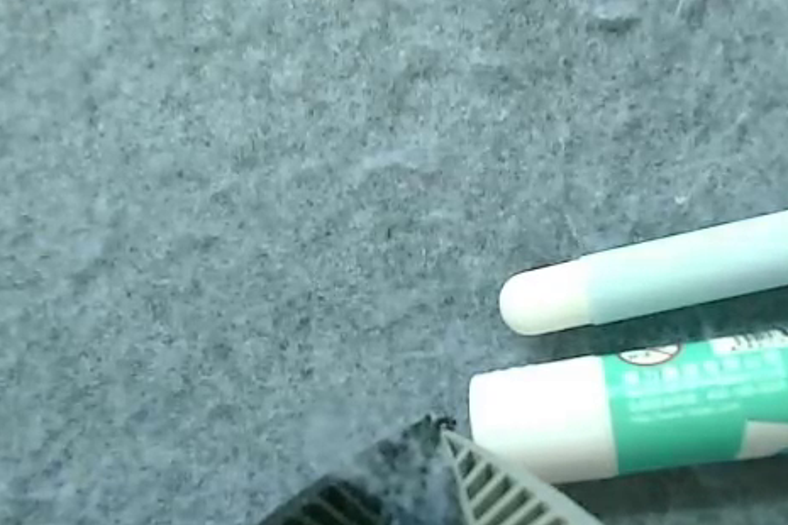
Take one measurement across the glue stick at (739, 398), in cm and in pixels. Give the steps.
True size ≈ 1.8 cm
Opposite edges: (730, 337), (748, 457)
Size in pixels = sqrt((748 - 730)^2 + (457 - 337)^2) = 121 px
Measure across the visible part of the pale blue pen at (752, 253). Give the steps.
True size ≈ 1.2 cm
Opposite edges: (745, 220), (760, 290)
Size in pixels = sqrt((760 - 745)^2 + (290 - 220)^2) = 72 px
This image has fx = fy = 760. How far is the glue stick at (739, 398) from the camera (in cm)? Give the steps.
Distance = focal length * true size / size in pixels = 760 * 1.8 / 121 = 11.3 cm
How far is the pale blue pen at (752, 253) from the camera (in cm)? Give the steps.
Distance = focal length * true size / size in pixels = 760 * 1.2 / 72 = 12.7 cm
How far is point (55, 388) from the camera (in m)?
0.15
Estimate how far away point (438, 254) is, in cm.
14.3
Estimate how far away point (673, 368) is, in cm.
11.6
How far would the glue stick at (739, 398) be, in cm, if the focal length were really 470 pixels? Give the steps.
Distance = focal length * true size / size in pixels = 470 * 1.8 / 121 = 7.0 cm
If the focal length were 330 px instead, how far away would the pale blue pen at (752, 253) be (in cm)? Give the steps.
Distance = focal length * true size / size in pixels = 330 * 1.2 / 72 = 5.5 cm
